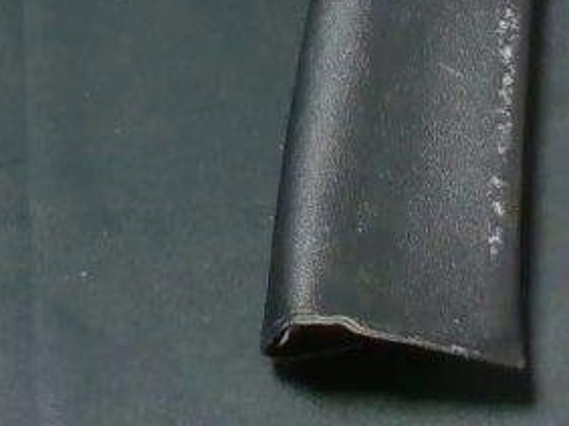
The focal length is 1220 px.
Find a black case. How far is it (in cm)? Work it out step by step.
Position in the image: (398, 223)
Edges: (293, 106), (523, 114)
Apparent span = sqrt((523 - 293)**2 + (114 - 106)**2) = 230 px
True span ~ 7.4 cm
Distance from the camera = focal length * true span / apparent span = 1220 * 7.4 / 230 = 39.3 cm
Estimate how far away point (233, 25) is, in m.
0.435
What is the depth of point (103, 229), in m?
0.395
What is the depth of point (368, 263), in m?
0.349
